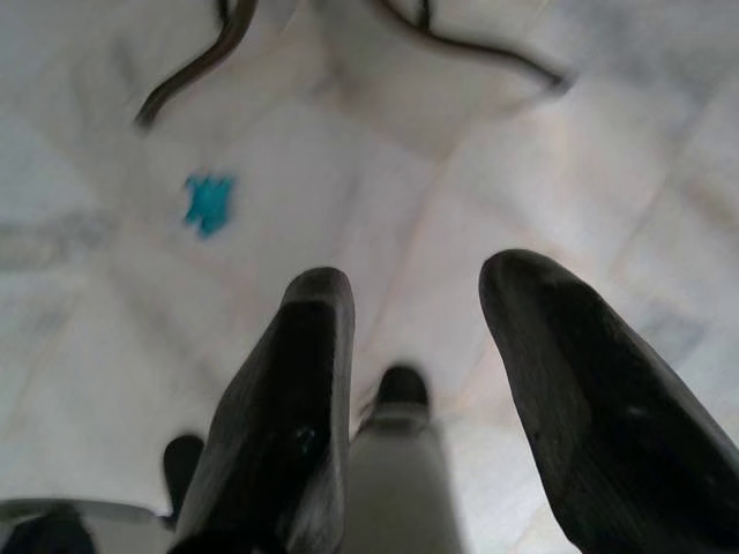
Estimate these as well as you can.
The image puts point [737, 371] at a depth of 62 centimetres.
Along the camera's viewing axis, point [553, 507] is 7 centimetres out.
In this image, the depth of point [79, 417] is roughly 67 centimetres.
The 3D distance between point [137, 120] and point [28, 354] comes to 39 centimetres.
The depth of point [649, 296] is 64 centimetres.
